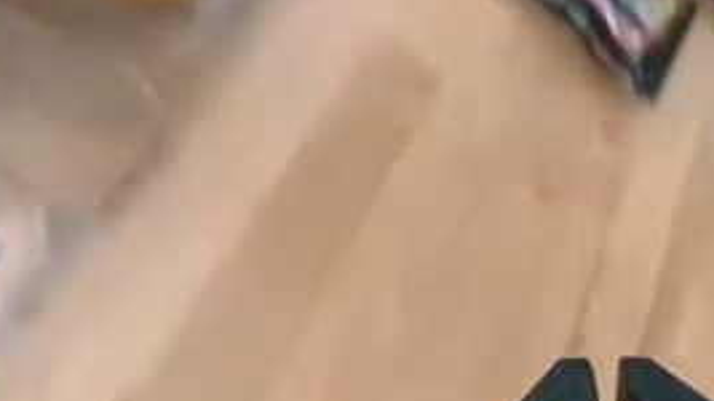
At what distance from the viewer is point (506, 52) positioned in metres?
0.554

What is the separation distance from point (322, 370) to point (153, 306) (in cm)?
8.0

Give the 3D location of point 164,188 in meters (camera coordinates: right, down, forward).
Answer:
(-0.083, -0.005, 0.413)

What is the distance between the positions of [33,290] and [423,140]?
0.712 feet

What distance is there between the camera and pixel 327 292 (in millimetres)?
429

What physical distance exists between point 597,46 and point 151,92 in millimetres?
312

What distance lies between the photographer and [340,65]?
1.600 ft

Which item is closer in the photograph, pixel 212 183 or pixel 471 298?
pixel 212 183

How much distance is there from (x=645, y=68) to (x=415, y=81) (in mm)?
193

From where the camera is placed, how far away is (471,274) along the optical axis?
1.551 ft

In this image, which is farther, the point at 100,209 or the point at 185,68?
the point at 185,68

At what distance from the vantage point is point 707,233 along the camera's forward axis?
0.583 m

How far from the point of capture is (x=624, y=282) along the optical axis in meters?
0.525

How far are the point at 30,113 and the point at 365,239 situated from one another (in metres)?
0.159

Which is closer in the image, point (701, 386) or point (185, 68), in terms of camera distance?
point (185, 68)

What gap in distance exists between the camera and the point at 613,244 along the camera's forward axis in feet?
1.752

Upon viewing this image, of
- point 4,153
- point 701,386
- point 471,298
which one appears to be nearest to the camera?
point 4,153

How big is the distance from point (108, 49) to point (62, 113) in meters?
0.040

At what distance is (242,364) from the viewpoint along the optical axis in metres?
0.396

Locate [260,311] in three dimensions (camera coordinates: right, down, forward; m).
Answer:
(-0.042, 0.051, 0.409)

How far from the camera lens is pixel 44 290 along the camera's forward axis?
1.221ft

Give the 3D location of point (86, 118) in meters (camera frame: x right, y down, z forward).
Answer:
(-0.114, -0.035, 0.409)

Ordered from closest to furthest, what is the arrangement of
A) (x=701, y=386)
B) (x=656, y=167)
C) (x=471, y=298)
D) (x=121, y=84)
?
(x=121, y=84)
(x=471, y=298)
(x=701, y=386)
(x=656, y=167)
